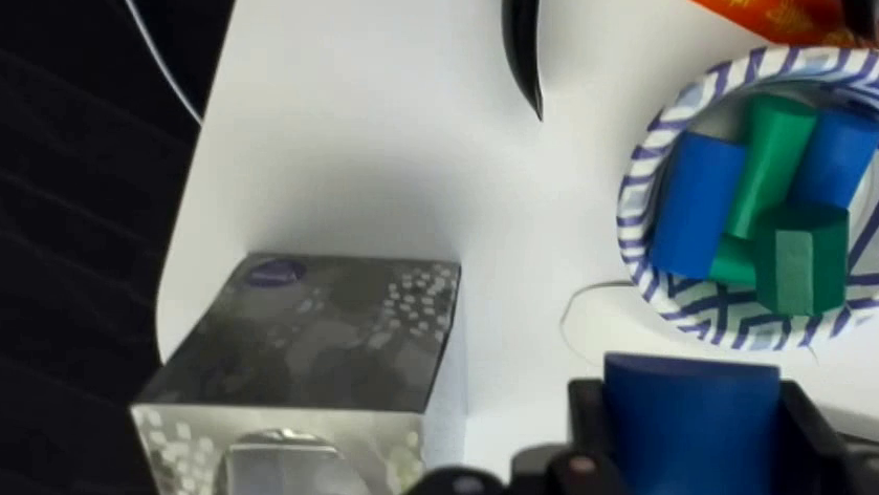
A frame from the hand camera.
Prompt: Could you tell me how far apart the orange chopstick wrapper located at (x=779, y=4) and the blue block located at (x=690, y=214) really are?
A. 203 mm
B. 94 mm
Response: B

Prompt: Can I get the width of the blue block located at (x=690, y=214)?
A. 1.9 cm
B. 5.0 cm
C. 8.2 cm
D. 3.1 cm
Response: D

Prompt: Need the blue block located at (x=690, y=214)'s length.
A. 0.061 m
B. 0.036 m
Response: A

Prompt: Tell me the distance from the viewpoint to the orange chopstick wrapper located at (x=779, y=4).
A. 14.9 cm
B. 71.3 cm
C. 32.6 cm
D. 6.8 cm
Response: C

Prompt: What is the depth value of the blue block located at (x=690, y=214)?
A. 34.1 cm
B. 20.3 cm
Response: A

